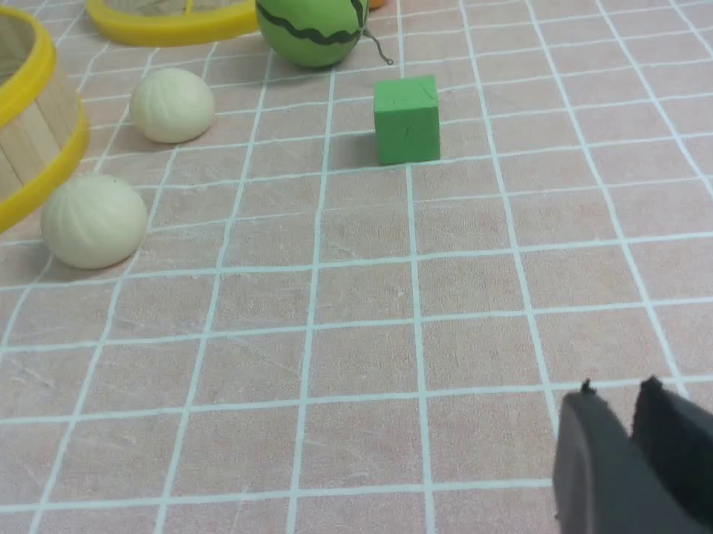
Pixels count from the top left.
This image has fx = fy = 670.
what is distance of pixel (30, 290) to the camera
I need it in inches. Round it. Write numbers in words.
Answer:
fourteen inches
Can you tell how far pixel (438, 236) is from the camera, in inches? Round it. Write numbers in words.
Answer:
thirteen inches
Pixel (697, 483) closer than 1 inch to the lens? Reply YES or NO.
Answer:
NO
